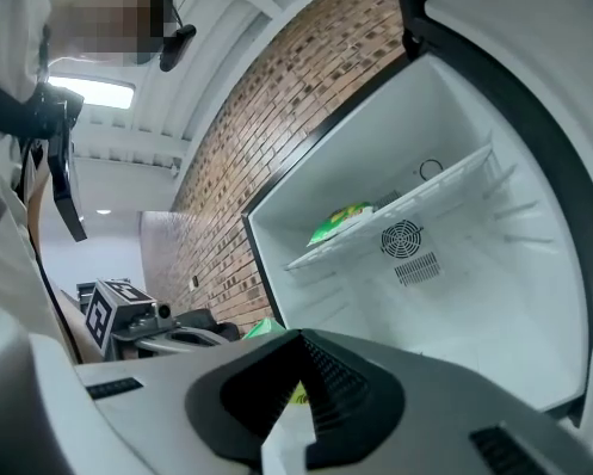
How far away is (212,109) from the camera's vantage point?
47.58 inches

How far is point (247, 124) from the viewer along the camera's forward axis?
0.92 meters

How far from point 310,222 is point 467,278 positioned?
350mm

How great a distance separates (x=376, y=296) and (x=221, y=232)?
1.00 meters

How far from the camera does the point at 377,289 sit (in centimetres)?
38.1

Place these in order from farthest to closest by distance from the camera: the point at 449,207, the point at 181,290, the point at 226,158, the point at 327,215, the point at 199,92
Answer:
the point at 181,290 > the point at 199,92 > the point at 226,158 > the point at 327,215 > the point at 449,207

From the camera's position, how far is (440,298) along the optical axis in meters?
0.29

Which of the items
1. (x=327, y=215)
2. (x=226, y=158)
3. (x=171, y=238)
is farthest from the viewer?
(x=171, y=238)

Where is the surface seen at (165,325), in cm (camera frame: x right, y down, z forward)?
(-16.6, 11.0, 18.6)

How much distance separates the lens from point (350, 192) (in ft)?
1.20

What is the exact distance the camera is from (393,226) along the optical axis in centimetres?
34.3

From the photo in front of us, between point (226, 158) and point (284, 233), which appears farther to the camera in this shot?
point (226, 158)

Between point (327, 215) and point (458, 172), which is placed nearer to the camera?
point (458, 172)

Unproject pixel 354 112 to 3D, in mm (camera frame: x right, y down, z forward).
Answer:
(72, -155, 190)

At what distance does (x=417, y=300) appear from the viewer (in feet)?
1.06

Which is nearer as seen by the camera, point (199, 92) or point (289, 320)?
point (289, 320)

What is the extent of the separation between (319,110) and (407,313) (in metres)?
0.74

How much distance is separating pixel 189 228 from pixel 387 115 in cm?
172.2

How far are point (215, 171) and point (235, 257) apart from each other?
631 mm

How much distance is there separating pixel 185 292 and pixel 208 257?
81.6 cm

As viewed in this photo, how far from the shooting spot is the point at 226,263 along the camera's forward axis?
3.569ft

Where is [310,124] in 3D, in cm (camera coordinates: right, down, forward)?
(5.5, -45.3, 65.1)

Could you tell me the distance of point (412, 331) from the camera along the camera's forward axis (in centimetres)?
32.4
